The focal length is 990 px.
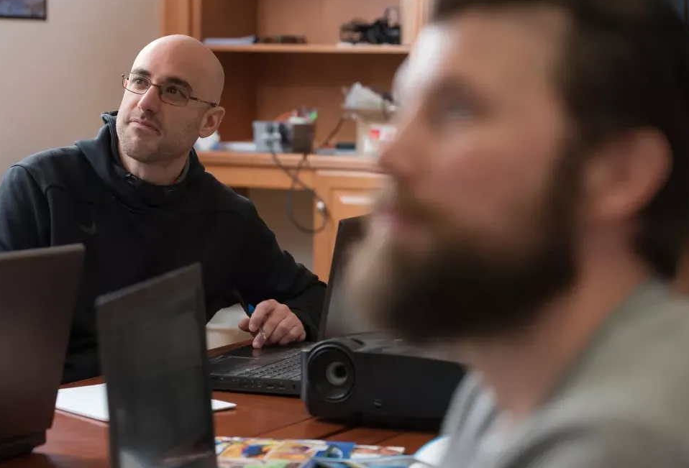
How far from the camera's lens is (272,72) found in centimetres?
406

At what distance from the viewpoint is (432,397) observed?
1447 mm

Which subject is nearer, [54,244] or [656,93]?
[656,93]

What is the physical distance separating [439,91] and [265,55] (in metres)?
3.42

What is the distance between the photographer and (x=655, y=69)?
69 cm

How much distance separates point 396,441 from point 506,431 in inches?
26.8

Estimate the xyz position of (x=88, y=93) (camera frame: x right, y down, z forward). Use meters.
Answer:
(-0.91, -0.50, 3.50)

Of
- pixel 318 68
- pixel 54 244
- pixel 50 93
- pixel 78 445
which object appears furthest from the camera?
pixel 318 68

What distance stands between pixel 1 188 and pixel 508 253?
1.64m

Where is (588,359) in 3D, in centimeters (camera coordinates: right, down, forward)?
(16, 8, 67)

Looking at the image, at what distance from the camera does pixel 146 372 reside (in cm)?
101

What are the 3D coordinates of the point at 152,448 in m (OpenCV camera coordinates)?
(-0.19, 0.22, 1.00)

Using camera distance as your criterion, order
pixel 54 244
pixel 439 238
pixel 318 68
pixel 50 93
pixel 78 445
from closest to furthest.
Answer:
pixel 439 238 < pixel 78 445 < pixel 54 244 < pixel 50 93 < pixel 318 68

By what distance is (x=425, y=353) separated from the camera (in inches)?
56.4

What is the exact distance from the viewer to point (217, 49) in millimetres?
3603

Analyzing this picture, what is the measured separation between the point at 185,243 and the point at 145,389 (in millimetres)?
1271

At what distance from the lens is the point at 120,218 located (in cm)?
217

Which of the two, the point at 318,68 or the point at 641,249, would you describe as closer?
the point at 641,249

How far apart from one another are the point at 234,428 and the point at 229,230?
0.92 m

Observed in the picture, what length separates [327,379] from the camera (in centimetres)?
149

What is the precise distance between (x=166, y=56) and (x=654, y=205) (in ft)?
5.98

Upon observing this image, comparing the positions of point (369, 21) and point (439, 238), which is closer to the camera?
point (439, 238)

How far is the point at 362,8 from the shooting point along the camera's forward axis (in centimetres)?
389
